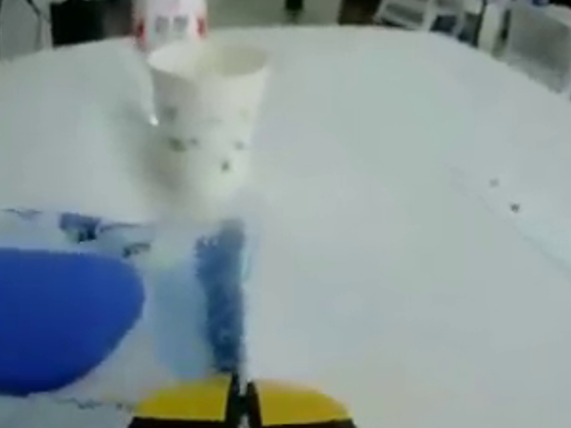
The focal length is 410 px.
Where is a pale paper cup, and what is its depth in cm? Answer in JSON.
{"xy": [208, 82], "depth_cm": 20.4}
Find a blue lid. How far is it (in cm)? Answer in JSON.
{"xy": [14, 320], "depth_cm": 14.5}
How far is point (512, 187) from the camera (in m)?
0.29
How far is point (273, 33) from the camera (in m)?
0.62
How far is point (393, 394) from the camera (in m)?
0.15
